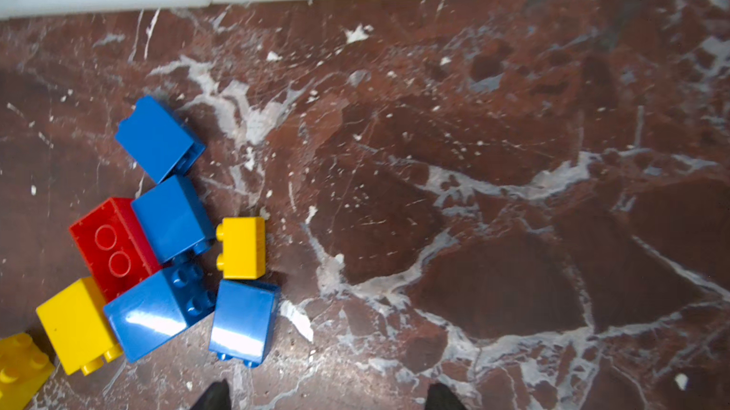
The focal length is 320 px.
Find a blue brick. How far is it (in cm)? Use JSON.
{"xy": [159, 141], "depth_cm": 18.3}
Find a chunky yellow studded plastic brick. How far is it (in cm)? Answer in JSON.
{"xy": [241, 232], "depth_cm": 17.8}
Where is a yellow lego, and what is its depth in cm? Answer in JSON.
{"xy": [0, 373], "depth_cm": 18.3}
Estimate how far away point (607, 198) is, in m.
0.170
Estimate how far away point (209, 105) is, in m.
0.196
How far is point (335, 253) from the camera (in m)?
0.187
